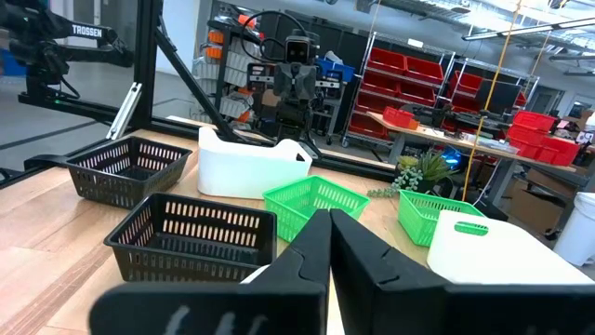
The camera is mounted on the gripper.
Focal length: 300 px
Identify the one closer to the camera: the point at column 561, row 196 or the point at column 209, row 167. the point at column 209, row 167
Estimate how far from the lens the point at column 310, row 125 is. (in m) 0.75 m
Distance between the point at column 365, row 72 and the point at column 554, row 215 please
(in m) 2.43 m
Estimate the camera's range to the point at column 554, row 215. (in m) 2.95 m
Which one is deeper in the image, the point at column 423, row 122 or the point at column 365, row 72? the point at column 365, row 72
